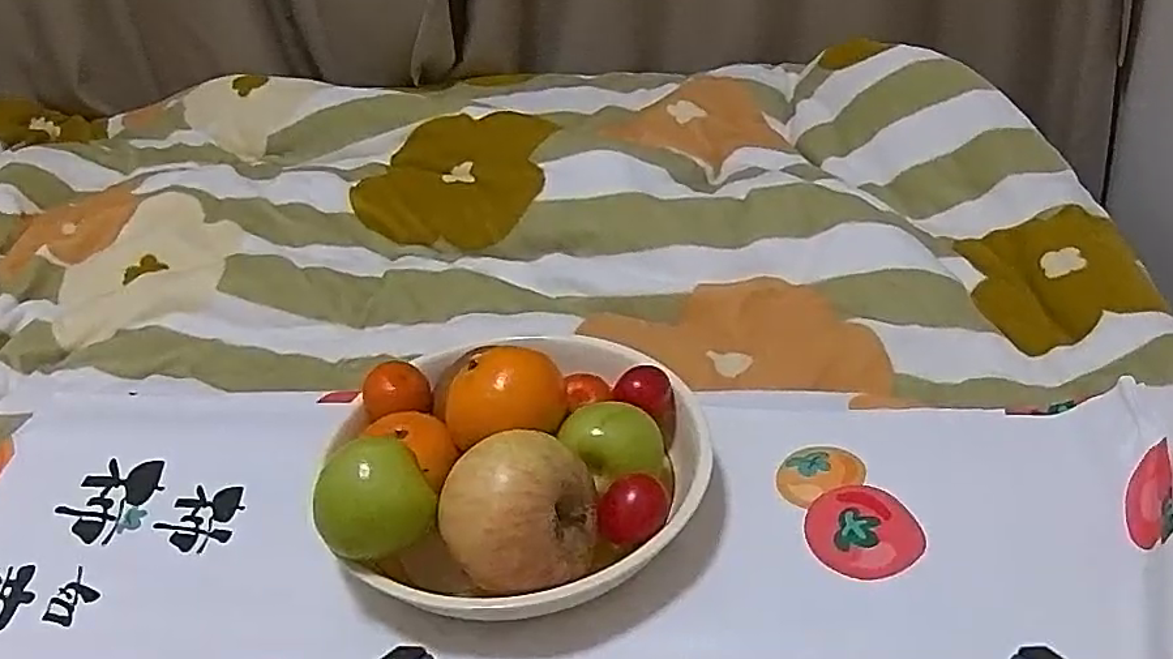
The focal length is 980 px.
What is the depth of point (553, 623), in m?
0.423
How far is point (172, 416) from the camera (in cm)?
53.4
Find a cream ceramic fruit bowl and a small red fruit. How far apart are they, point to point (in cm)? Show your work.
Cream ceramic fruit bowl: at (428, 565), depth ≈ 43.1 cm
Small red fruit: at (632, 506), depth ≈ 41.9 cm
Gap in the image plane ≈ 10.0 cm
Depth gap = 43.1 − 41.9 = 1.2 cm
Total distance = √(gap in the image plane² + depth gap²) = √(10.0² + 1.2²) = 10.1 cm
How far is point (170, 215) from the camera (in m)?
1.043
